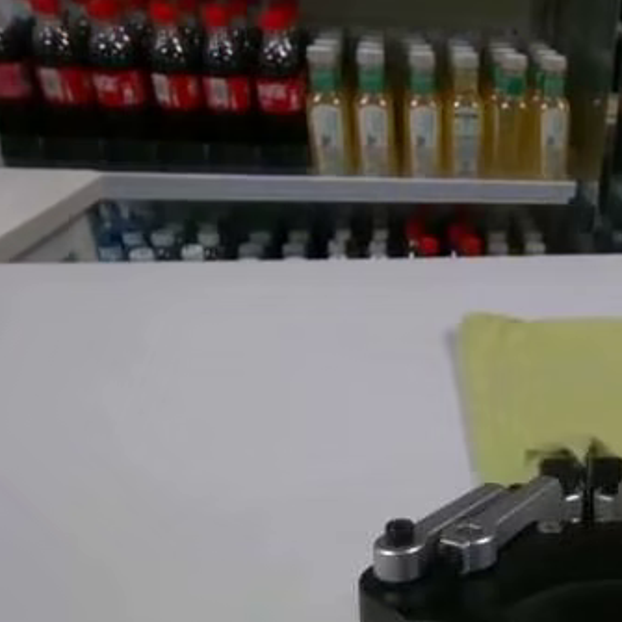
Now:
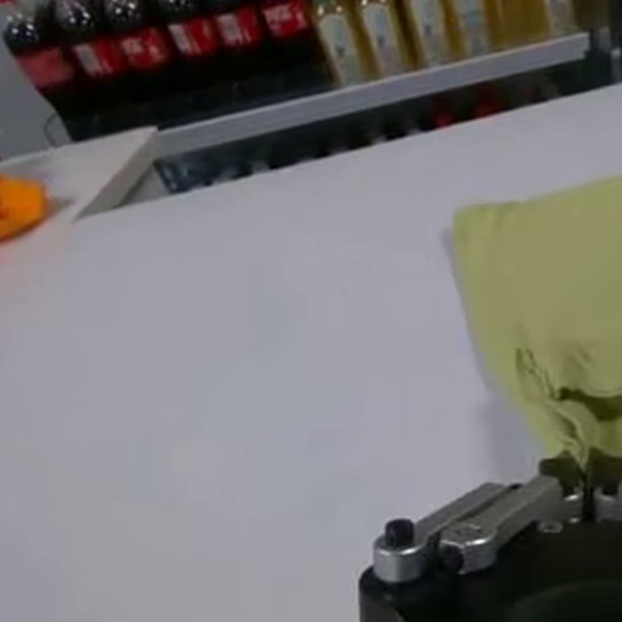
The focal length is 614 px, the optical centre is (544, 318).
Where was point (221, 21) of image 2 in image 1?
[210, 83]
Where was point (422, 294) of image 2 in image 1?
[358, 471]
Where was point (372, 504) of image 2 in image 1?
out of view
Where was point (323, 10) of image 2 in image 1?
[320, 98]
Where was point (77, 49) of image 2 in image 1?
[41, 71]
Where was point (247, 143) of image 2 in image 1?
[203, 205]
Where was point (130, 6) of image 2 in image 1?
[117, 45]
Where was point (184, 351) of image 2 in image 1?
[29, 489]
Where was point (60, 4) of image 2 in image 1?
[40, 24]
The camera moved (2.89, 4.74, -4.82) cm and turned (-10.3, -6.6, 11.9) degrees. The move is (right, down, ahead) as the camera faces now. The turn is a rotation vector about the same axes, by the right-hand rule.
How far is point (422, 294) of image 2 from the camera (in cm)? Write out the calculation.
Same point in image 1: (358, 471)
Lens distortion: small
Without the rotation = (358, 471) rotated by (10.3, 6.6, -11.9) degrees = (459, 382)
Shift in y = 382 − 294 = 88 px
Pixels from centre = 382 − 318 = 64 px
Depth = (focal length × move down − pixels from centre × move ahead) ÷ shift = (614 × 4.74 − 64 × (-4.82)) ÷ 88 = (2910.36 − (-308.48)) ÷ 88 = 3218.84 ÷ 88 = 36.6 cm
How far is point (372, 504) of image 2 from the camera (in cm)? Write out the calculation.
Same point in image 1: out of view, so can't triangulate
Depth ≈ 24.9 cm
